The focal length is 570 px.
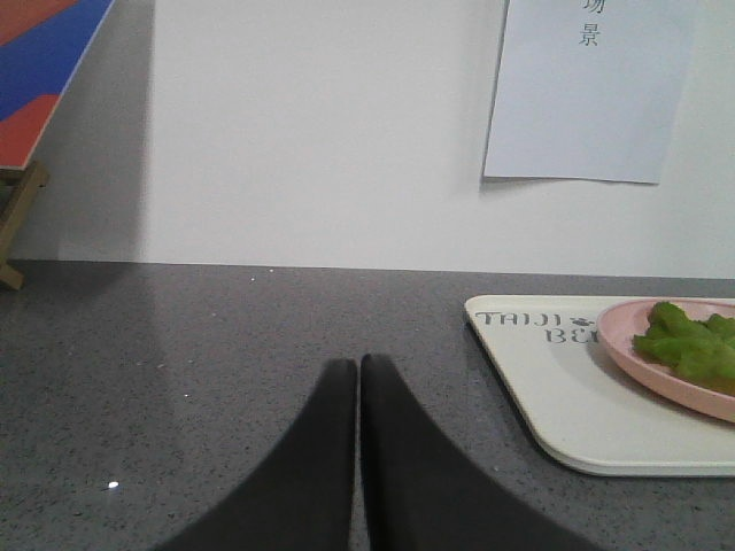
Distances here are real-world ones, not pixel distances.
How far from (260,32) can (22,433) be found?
0.456m

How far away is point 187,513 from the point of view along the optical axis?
0.281m

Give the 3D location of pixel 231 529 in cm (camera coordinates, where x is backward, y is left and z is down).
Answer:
(-6.1, 1.3, 3.0)

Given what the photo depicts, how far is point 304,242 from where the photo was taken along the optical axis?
2.252 ft

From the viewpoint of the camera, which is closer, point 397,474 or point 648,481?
point 397,474

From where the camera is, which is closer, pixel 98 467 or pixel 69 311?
pixel 98 467

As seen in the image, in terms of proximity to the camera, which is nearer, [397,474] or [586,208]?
[397,474]

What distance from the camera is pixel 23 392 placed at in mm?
389

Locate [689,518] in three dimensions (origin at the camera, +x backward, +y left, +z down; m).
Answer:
(-0.287, -0.170, 0.135)

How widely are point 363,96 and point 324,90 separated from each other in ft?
0.145

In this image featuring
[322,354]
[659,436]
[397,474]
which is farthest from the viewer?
[322,354]

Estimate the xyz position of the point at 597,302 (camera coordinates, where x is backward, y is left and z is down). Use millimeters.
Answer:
(-569, -245, 51)

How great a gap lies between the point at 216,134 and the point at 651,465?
1.735 feet

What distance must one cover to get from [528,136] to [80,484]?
53.9 cm

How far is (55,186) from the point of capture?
67.2cm

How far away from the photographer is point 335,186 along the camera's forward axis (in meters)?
0.667

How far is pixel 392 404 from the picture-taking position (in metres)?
0.093

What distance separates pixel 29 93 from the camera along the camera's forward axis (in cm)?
46.1

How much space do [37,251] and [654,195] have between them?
73.5 centimetres

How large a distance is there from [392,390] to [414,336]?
40.4cm

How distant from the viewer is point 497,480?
31.1cm

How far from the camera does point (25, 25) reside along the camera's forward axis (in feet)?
1.610

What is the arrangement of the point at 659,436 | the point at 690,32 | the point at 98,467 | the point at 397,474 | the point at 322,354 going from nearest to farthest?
1. the point at 397,474
2. the point at 98,467
3. the point at 659,436
4. the point at 322,354
5. the point at 690,32
